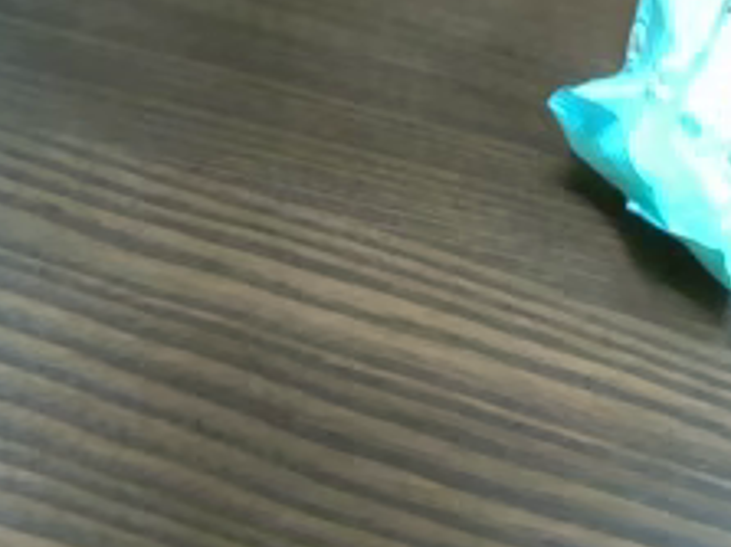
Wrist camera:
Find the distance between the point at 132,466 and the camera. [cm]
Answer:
around 22.5 cm
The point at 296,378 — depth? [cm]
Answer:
around 24.1 cm
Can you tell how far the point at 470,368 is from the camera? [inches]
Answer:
around 10.0 in
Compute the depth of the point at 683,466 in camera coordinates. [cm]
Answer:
around 25.8 cm
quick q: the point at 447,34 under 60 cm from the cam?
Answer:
yes
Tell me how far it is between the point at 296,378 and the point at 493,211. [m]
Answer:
around 0.068 m
